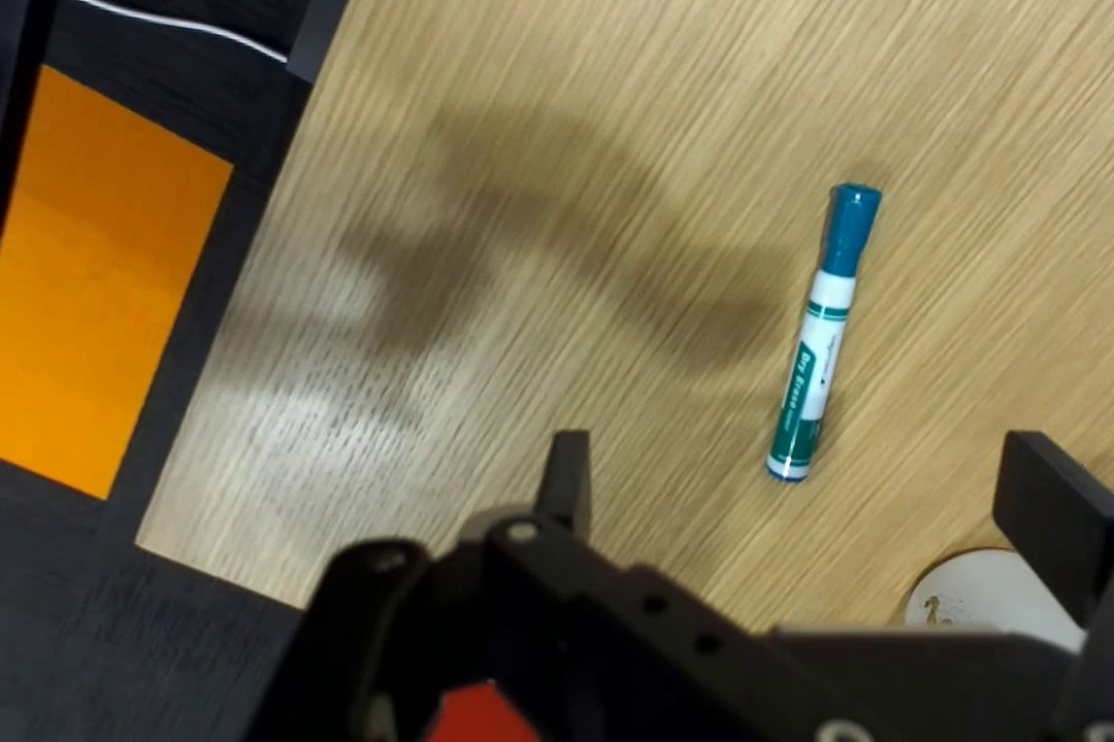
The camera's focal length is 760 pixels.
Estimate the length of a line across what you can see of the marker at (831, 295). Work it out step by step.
Actual size ~ 12.9 cm
Edge pixels: (785, 481), (859, 185)
Size in pixels = sqrt((859 - 785)**2 + (481 - 185)**2) = 305 px
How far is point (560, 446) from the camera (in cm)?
14.7
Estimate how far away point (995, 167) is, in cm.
29.9
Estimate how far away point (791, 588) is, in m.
0.38
